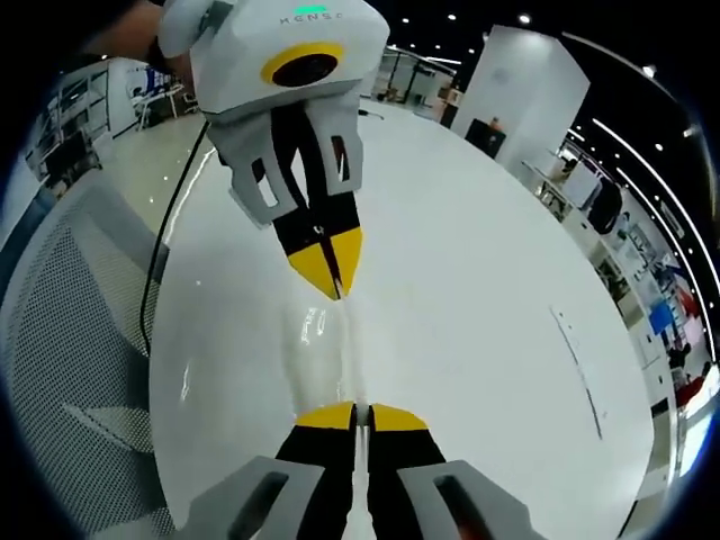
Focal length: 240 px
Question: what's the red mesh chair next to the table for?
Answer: The mesh chair is grey, not red.

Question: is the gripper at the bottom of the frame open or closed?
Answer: It looks closed or nearly closed, with its fingertips almost touching.

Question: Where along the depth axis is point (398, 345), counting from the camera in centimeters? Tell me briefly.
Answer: Somewhere near 22.6 centimeters.

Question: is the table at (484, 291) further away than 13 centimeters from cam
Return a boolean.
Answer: true

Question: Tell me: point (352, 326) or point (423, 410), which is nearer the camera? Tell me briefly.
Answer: Point (423, 410), it seems.

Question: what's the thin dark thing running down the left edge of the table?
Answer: A black cable.

